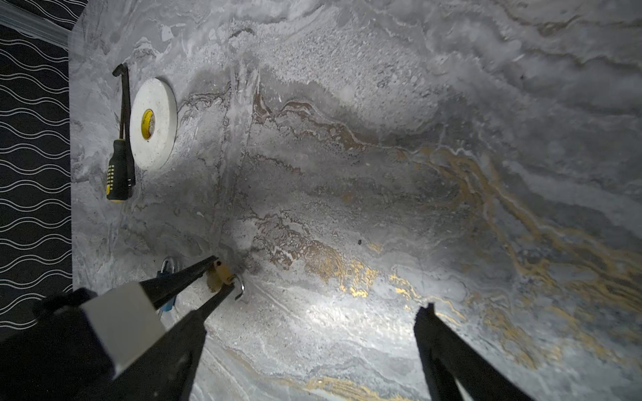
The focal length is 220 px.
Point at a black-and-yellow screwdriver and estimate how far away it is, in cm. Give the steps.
Location: (121, 174)
Edges: (119, 201), (127, 68)
Size in the image = √((127 − 119)² + (201 − 68)²) = 133 px
True size ≈ 21.2 cm
Distance from the camera = focal length × true size / size in the image = 220 × 21.2 / 133 = 35.1 cm
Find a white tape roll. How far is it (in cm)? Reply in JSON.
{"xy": [152, 123], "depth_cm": 33.0}
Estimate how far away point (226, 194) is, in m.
0.243
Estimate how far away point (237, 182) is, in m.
0.234
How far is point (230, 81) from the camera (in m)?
0.242
